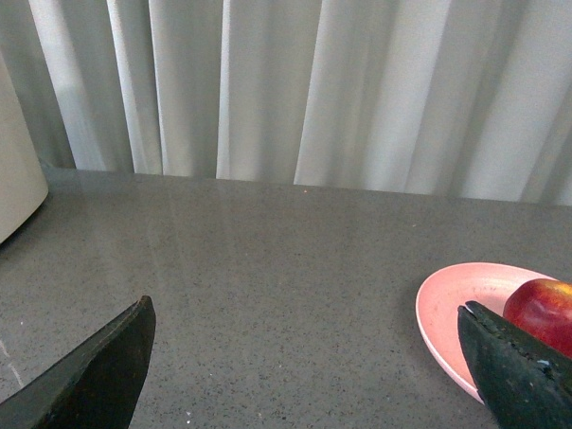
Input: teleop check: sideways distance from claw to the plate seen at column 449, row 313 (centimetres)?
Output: right: 20.0
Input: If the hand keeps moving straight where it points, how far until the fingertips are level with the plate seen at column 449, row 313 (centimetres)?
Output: 25.0
